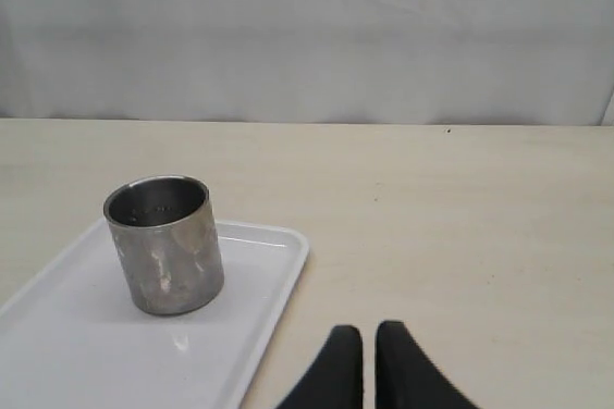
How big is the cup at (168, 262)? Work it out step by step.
Physical span ≈ 10.7 cm
Endpoints: (150, 177), (179, 313)
Span in the image = √((179 - 150)² + (313 - 177)²) = 139 px
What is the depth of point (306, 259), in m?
0.449
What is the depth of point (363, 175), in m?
0.589
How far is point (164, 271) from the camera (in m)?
0.376
